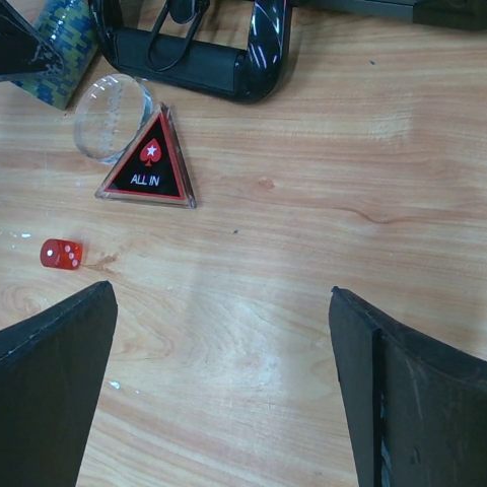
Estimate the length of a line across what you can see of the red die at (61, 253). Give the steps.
Actual size ≈ 2.4 cm
Opposite edges: (40, 251), (81, 256)
Apparent size = √((81 - 40)² + (256 - 251)²) = 41 px
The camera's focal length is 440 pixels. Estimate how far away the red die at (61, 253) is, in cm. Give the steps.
Distance from the camera = focal length · actual size / apparent size = 440 · 2.4 / 41 = 25.8 cm
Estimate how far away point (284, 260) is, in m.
0.217
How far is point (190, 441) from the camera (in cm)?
22.1
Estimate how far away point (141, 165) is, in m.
0.256
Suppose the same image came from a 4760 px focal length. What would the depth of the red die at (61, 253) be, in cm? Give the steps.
Distance from the camera = focal length · actual size / apparent size = 4760 · 2.4 / 41 = 278.6 cm
